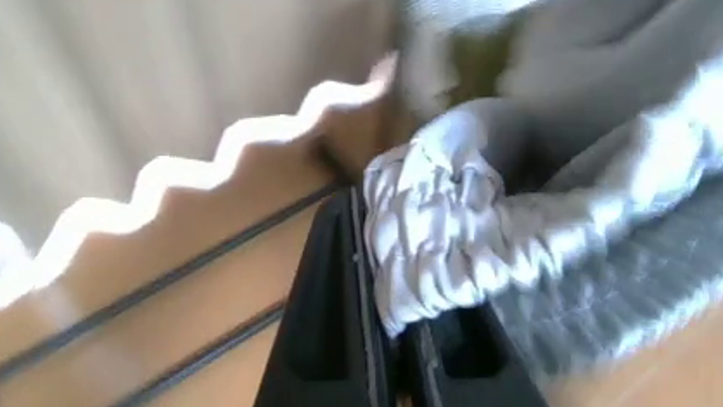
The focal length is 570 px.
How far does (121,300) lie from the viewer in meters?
0.931

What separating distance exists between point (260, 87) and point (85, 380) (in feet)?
1.887

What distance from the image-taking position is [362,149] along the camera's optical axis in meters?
1.133

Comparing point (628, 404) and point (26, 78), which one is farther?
point (628, 404)

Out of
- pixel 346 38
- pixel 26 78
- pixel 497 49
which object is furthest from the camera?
pixel 346 38

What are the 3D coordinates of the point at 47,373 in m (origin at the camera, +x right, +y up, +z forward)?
(-0.500, -0.269, 0.855)

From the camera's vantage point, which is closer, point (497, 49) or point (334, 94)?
point (497, 49)

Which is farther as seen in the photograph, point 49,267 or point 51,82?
point 49,267

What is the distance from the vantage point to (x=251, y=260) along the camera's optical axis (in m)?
0.990

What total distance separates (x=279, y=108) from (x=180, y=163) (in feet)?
0.706

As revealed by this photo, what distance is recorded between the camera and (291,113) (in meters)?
1.117

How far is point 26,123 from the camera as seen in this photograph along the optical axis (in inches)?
30.99

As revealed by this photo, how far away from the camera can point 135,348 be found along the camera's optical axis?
88.9 cm

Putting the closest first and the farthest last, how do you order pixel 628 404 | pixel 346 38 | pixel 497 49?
pixel 497 49 < pixel 628 404 < pixel 346 38

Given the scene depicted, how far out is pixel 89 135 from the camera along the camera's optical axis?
2.799ft

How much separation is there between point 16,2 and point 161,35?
194 mm

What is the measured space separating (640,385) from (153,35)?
911mm

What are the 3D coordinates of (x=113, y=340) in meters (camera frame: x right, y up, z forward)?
(-0.409, -0.223, 0.893)

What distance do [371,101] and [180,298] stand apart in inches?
21.96

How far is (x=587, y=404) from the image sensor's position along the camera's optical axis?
877mm

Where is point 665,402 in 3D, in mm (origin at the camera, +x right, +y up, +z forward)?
(470, -310, 890)

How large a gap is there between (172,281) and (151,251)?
74mm

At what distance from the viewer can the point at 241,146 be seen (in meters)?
1.113
